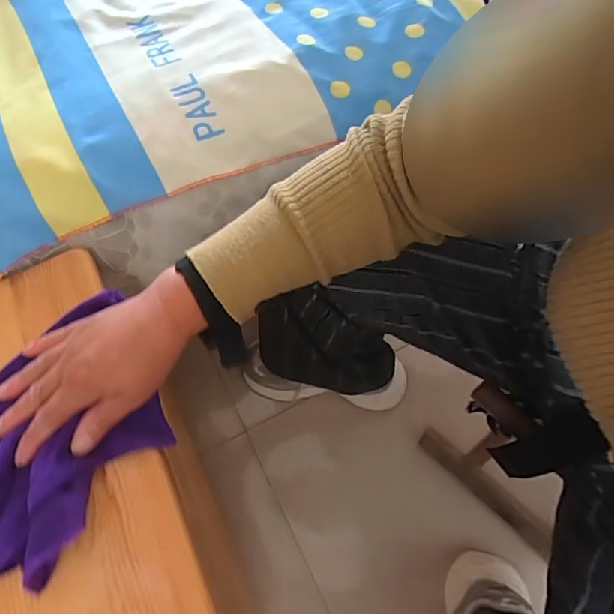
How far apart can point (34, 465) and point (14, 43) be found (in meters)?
0.468

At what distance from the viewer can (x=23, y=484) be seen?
1.050 ft

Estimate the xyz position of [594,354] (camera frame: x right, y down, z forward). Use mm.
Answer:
(151, 21, 279)

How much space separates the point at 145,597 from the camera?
319mm

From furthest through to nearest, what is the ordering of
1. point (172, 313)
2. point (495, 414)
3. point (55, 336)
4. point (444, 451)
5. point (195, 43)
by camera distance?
point (444, 451)
point (495, 414)
point (195, 43)
point (55, 336)
point (172, 313)

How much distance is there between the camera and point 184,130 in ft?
1.424

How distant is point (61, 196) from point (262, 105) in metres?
0.232

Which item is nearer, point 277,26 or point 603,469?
point 603,469

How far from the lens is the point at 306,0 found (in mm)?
531

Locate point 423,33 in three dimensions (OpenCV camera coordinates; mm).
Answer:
(137, -327, 519)

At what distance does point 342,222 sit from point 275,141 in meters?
0.186

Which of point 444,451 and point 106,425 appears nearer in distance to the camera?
point 106,425

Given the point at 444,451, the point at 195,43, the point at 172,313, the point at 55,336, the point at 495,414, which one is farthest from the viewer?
the point at 444,451

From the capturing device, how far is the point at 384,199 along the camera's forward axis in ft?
1.114

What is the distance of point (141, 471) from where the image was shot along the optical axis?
345 millimetres

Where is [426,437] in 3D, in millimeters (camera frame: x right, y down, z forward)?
(181, 197, 806)

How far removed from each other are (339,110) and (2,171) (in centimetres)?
36.0

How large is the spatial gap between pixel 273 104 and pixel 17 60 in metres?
0.302

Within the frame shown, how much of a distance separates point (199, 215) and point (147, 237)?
6.3 cm

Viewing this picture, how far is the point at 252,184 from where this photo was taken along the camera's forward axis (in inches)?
19.02

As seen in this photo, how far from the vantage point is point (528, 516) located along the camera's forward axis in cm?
75.5

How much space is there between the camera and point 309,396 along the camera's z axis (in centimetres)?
80.7

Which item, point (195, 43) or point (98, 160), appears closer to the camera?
point (98, 160)
